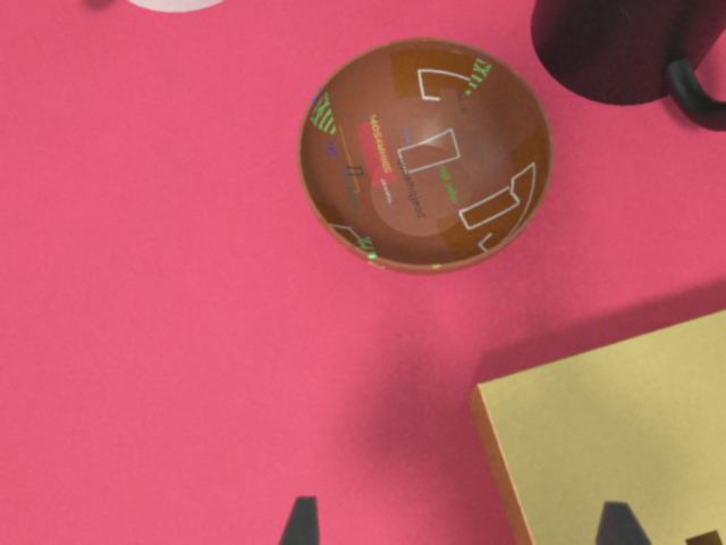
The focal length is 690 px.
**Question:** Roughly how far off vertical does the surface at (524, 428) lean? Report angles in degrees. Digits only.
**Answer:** 90

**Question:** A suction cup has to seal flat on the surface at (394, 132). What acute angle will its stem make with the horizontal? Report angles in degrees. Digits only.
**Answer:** 56

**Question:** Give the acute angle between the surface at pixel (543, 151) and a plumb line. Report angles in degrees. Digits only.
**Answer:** 8

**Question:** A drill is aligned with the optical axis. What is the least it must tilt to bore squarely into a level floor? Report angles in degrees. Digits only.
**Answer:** 18

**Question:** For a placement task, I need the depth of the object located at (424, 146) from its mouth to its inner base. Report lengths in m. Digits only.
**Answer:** 0.033

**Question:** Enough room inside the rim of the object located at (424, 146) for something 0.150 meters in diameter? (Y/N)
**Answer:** N

